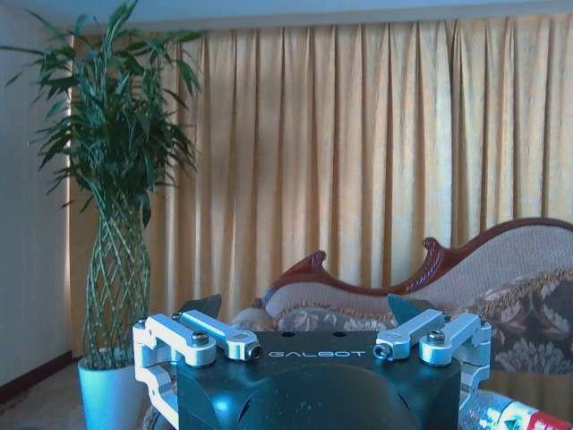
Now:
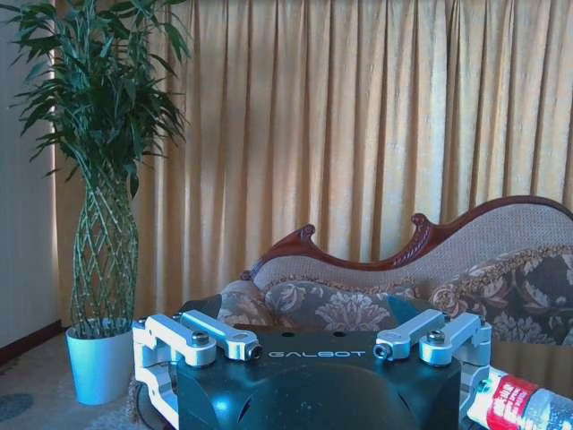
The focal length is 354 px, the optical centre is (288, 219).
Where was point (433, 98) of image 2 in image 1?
[439, 124]
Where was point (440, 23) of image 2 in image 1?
[442, 52]
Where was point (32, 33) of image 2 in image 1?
[52, 74]
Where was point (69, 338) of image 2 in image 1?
[80, 369]
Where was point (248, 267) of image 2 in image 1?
[259, 294]
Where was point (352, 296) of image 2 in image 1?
[366, 322]
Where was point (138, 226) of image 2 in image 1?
[150, 255]
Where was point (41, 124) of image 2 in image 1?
[59, 158]
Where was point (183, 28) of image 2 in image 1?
[194, 63]
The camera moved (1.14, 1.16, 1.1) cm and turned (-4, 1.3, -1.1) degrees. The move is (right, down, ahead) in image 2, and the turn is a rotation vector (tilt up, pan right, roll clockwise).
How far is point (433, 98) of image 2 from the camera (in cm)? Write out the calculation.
In image 1: (439, 124)
Lens distortion: small
Corrected for the turn = (439, 124) rotated by (4, -1.3, 1.1) degrees = (435, 101)
Disparity in y = 101 − 98 = 3 px, too small to triangulate
Depth ≈ 221.2 cm
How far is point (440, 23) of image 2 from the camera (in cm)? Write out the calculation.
In image 1: (442, 52)
Lens distortion: small
Corrected for the turn = (442, 52) rotated by (4, -1.3, 1.1) degrees = (441, 26)
Disparity in y = 26 − 23 = 3 px, too small to triangulate
Depth ≈ 218.9 cm
